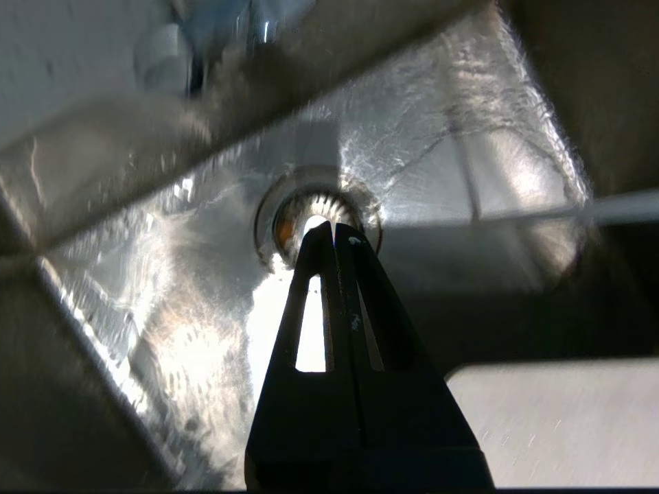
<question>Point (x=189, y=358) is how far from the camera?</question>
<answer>around 39.9 centimetres</answer>
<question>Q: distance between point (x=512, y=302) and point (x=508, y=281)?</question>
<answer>around 2.0 centimetres</answer>
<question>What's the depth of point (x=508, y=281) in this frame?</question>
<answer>around 43.4 centimetres</answer>
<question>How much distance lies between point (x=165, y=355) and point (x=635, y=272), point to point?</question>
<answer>around 44.0 centimetres</answer>
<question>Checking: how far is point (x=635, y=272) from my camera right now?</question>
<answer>around 43.2 centimetres</answer>
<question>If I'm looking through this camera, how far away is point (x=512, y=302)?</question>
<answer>around 43.6 centimetres</answer>
